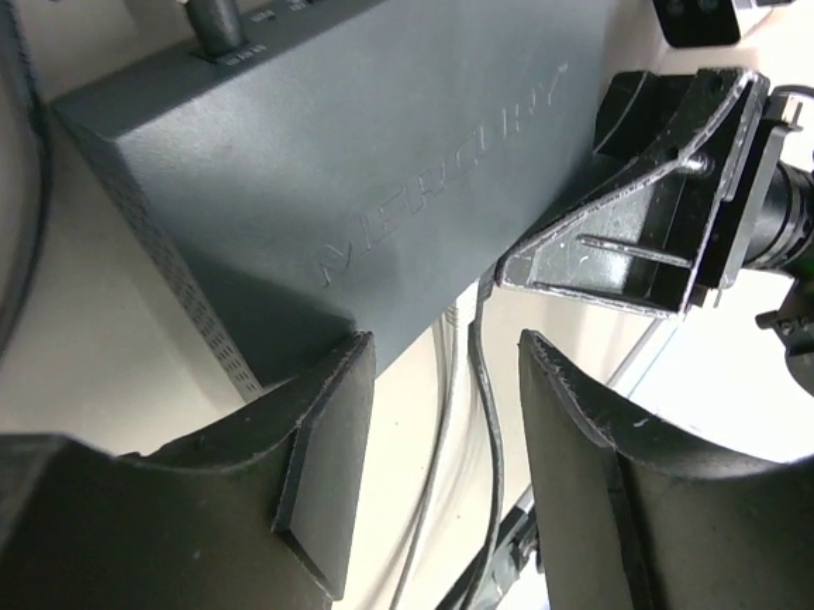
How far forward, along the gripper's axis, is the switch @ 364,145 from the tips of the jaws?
0.6 in
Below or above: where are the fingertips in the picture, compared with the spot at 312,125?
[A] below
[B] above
[A] below
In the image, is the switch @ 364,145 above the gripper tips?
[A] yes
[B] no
[A] yes
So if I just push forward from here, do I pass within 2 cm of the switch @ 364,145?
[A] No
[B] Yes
[A] No
